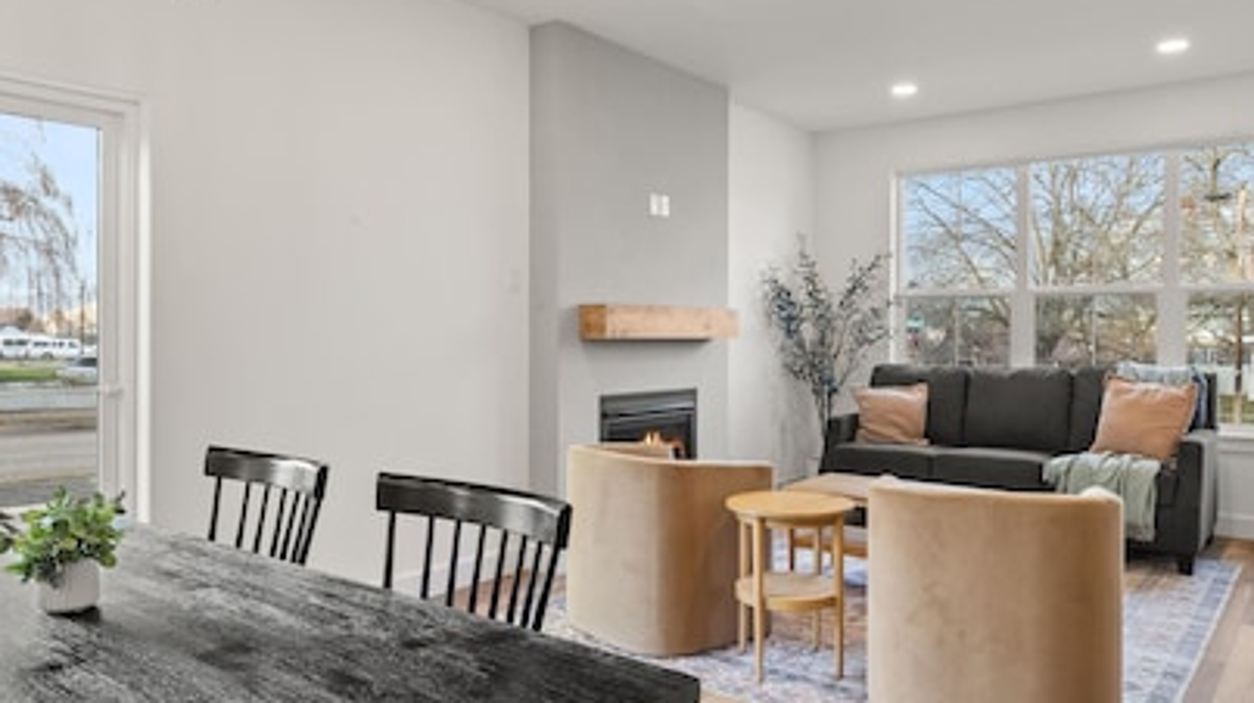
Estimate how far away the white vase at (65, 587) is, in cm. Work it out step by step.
Endpoints: (34, 585), (102, 585)
Real size: about 10.4 cm
Apparent size = 102 - 34 = 68 px
Focal length: about 940 px
Distance = focal length * real size / apparent size = 940 * 10.4 / 68 = 143.8 cm
